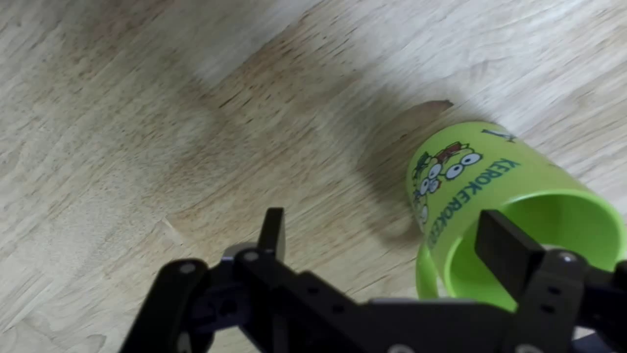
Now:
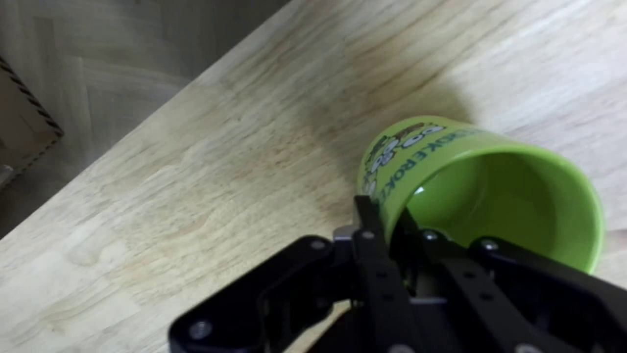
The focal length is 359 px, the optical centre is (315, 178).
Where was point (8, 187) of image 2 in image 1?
out of view
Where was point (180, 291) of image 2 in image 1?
[15, 248]
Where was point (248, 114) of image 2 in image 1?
[27, 17]
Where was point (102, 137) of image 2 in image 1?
out of view
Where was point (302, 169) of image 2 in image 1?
[110, 78]
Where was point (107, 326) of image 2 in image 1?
out of view
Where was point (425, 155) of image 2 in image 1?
moved
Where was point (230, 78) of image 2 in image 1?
out of view
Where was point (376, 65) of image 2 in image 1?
out of view
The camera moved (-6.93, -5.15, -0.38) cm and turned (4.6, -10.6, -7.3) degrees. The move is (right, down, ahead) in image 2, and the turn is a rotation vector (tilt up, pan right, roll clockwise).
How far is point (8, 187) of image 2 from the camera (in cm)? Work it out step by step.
Same point in image 1: out of view, so can't triangulate
Depth by eye ≈ 148.1 cm
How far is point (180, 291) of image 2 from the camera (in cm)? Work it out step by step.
Same point in image 1: (15, 248)
Lens distortion: small
Without the rotation = (15, 248) rotated by (-4.6, 10.6, 7.3) degrees = (103, 237)
Shift in x = 103 - 180 = -77 px
Pixels from centre = 103 - 315 = -212 px
Depth = (focal length * move right - pixels from centre * move ahead) / shift = (359 * (-6.93) - (-212) * (-0.38)) / (-77) = (-2487.87 - 80.56) / (-77) = -2568.43 / (-77) = 33.4 cm
